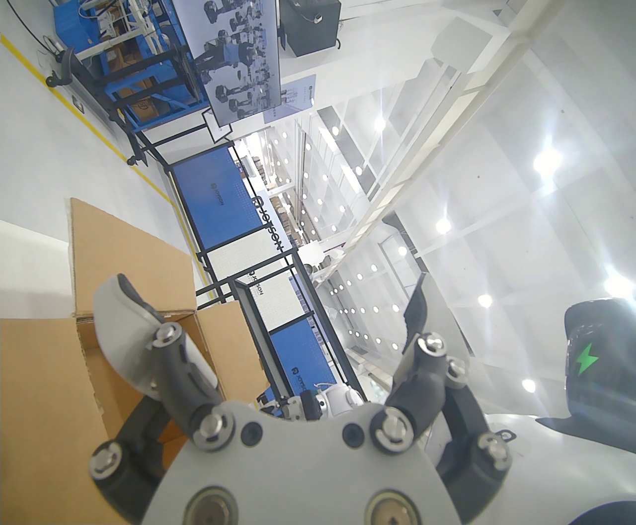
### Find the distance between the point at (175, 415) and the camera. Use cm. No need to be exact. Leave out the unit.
7

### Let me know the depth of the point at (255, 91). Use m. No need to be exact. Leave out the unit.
2.44

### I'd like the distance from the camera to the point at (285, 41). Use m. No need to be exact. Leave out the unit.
2.77

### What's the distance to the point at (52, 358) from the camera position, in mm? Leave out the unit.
167

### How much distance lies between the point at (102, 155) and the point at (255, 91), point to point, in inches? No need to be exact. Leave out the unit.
63

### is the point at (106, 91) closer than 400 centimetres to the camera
Yes

